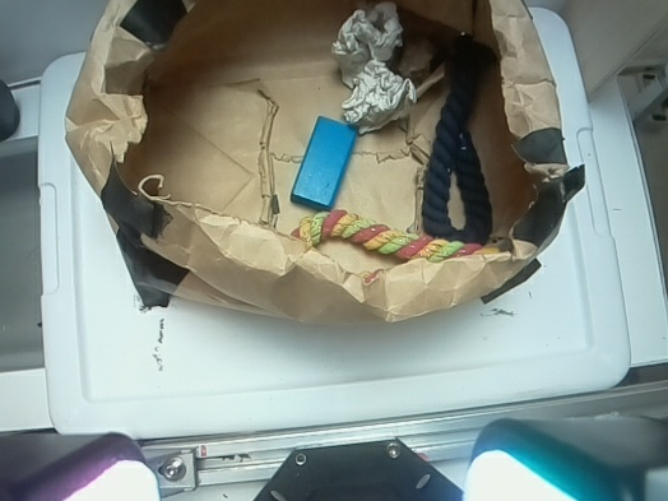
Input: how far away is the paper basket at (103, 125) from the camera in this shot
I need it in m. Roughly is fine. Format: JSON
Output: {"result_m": 0.20}
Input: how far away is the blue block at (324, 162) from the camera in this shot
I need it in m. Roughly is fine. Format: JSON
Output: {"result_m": 0.29}
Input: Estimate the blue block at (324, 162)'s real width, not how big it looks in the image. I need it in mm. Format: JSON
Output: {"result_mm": 30}
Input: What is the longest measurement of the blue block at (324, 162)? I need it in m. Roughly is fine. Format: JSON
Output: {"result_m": 0.06}
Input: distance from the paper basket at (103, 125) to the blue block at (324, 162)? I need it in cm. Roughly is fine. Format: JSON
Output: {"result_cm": 14}
